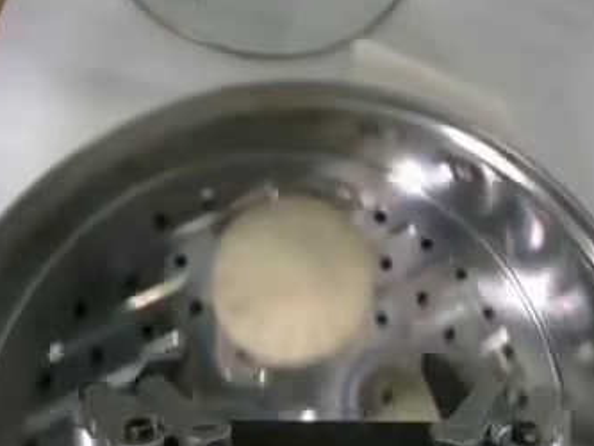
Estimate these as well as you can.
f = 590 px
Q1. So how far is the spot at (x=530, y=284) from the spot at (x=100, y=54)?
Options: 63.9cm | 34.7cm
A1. 34.7cm

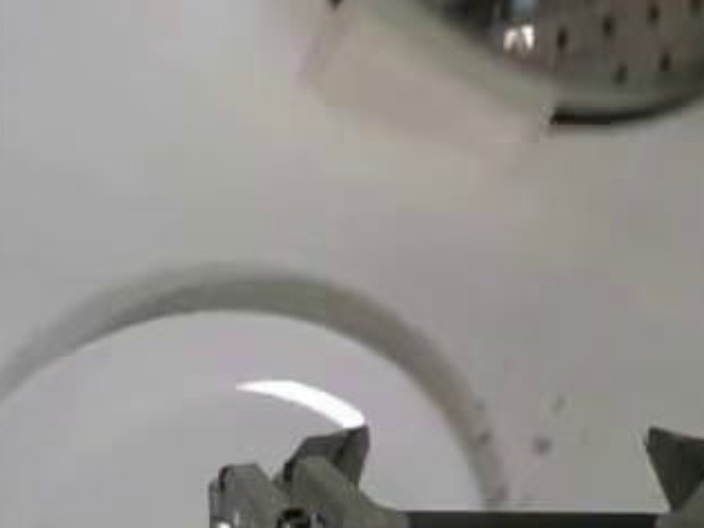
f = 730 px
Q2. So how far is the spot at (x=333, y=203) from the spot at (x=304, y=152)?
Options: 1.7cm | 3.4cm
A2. 3.4cm

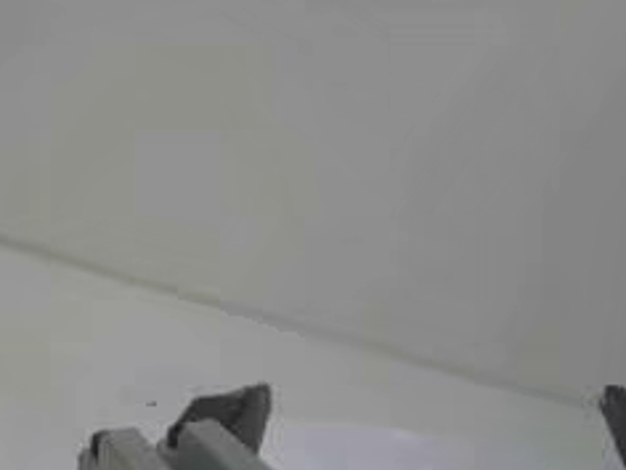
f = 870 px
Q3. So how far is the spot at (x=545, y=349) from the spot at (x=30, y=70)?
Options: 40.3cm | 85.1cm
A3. 40.3cm

